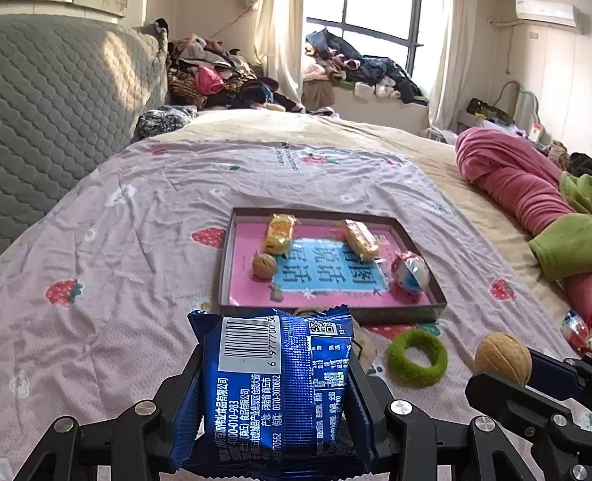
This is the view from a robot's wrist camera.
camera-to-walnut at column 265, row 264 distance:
39 centimeters
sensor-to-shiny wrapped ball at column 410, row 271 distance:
38 centimeters
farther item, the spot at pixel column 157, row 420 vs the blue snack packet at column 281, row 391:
the blue snack packet at column 281, row 391
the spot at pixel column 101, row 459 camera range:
5 centimeters
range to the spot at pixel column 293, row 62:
223 centimeters
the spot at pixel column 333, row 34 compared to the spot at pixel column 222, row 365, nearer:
the spot at pixel column 222, row 365
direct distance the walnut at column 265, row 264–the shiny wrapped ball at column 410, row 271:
20 centimeters
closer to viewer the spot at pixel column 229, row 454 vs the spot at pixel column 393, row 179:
the spot at pixel column 229, row 454
